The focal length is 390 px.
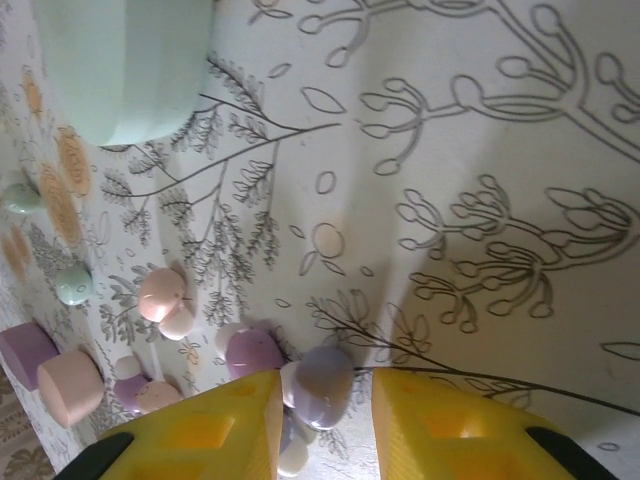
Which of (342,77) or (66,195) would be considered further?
(66,195)

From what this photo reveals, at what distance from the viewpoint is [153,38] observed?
0.079m

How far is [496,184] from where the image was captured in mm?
65

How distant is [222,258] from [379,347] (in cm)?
5.7

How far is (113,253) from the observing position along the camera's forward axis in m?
0.173

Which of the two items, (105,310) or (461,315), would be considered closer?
(461,315)

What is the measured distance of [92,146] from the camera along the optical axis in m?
0.153

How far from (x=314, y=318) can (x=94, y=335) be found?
186 mm

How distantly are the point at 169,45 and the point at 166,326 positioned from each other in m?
0.094

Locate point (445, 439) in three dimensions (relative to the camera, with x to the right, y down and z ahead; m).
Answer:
(0.019, 0.031, 0.061)

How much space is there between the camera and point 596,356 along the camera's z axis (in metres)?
0.064

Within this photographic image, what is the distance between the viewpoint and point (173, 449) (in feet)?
0.196

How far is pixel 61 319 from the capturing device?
266 millimetres

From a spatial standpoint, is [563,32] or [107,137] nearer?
[563,32]

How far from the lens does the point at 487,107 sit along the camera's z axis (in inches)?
2.44

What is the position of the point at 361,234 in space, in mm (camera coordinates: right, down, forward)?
(8, -1, 85)

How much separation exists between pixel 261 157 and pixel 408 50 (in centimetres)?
4.4

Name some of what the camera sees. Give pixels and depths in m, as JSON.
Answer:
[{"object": "mint bud", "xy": [74, 283], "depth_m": 0.194}, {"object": "lilac earbud", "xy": [328, 378], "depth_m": 0.094}, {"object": "pink bud", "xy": [162, 292], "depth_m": 0.131}, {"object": "lilac bud", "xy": [252, 352], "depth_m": 0.110}]
